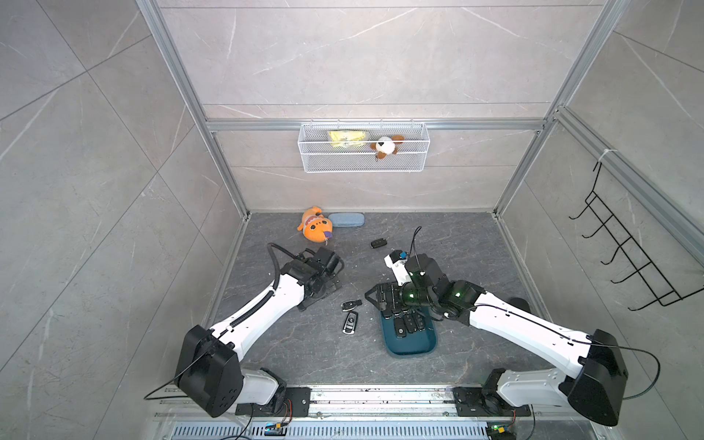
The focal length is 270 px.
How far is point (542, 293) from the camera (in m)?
1.026
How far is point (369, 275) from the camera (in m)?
1.018
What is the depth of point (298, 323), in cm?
90.4
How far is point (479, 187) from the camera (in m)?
1.176
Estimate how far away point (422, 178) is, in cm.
113.9
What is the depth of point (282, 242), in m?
1.125
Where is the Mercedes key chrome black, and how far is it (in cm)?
(349, 305), 92.9 cm
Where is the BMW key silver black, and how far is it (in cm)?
(351, 321), 88.6 cm
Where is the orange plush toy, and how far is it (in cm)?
(316, 227), 106.2 cm
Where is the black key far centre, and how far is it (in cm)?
(381, 242), 110.5 cm
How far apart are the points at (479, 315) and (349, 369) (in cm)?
47.1
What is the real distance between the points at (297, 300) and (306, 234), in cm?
54.7
